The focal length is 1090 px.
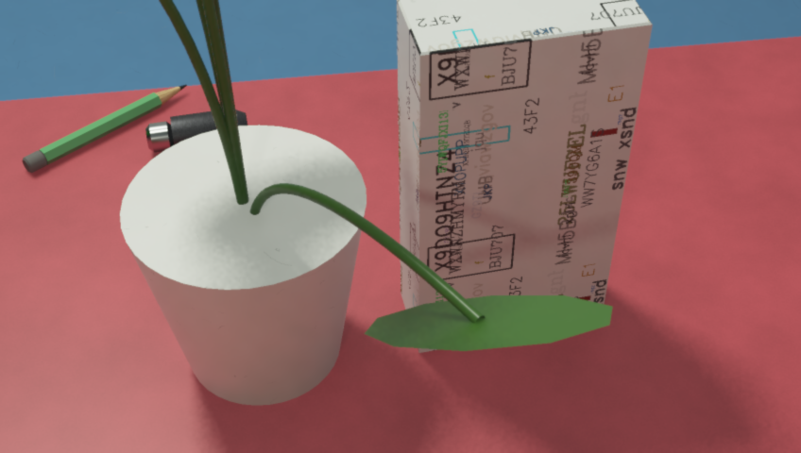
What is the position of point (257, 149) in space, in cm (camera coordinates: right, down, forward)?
(-6.1, -3.3, 46.4)

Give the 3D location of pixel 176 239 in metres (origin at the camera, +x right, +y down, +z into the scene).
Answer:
(-0.087, 0.005, 0.425)

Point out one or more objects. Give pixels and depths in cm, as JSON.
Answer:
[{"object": "box", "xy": [515, 142], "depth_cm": 42.3}]

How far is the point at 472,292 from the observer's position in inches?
18.74

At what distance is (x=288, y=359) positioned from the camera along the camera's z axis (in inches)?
17.79

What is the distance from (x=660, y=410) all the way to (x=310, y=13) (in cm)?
165.3

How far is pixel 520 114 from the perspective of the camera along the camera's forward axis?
0.414m

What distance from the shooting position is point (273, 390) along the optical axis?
0.468 meters

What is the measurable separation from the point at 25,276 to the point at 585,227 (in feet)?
0.893

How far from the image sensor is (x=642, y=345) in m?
0.499

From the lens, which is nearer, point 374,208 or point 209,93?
point 209,93

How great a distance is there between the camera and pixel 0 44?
1.965m

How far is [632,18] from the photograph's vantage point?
0.400 meters

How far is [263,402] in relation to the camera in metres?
0.475

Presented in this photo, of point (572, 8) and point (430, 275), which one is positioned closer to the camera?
point (430, 275)

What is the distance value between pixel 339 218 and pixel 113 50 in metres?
1.623

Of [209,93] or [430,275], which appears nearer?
[430,275]

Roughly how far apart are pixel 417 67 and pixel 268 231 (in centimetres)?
9.0
